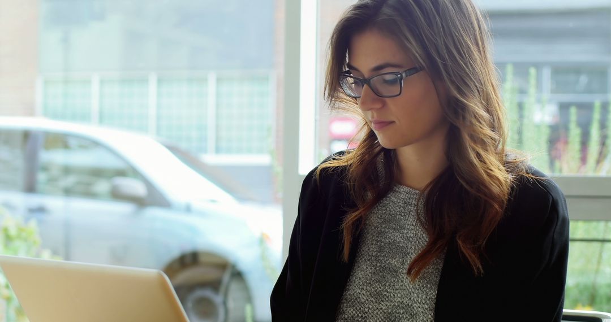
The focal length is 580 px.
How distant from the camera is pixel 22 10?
2.62 meters

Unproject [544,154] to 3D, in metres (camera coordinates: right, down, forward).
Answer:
(0.78, -0.02, 1.90)

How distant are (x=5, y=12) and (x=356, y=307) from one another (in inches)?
86.0

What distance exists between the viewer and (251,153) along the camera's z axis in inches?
97.5

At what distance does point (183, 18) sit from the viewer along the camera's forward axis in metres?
2.49

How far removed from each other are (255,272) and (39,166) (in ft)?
3.57

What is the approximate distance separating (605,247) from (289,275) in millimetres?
1044

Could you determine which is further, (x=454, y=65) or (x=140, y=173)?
(x=140, y=173)

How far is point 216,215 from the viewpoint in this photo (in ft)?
8.14

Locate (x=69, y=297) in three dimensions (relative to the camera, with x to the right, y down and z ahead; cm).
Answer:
(-44, 25, 108)

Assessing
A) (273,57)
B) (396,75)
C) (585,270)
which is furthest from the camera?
(273,57)

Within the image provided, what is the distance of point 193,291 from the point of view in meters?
2.50

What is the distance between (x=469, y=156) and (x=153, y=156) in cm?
160

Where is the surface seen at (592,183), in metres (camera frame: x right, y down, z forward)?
(0.86, 0.07, 1.75)

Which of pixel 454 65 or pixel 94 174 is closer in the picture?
pixel 454 65

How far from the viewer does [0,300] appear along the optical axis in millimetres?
2648

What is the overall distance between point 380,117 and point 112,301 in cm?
66

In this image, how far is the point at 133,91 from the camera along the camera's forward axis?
2.55 meters

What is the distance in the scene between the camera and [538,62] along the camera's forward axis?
1.94 meters

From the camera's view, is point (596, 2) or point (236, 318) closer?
point (596, 2)

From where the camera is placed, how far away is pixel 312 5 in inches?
77.5

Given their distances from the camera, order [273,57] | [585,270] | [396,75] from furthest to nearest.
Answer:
[273,57] → [585,270] → [396,75]

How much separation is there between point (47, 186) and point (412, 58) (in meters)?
1.96
